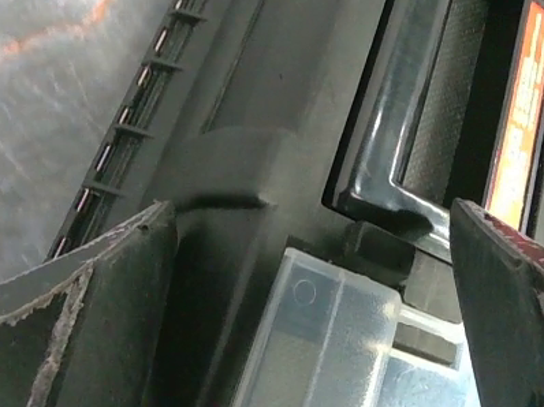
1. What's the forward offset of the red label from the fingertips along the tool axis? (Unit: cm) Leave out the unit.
2.8
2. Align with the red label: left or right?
right
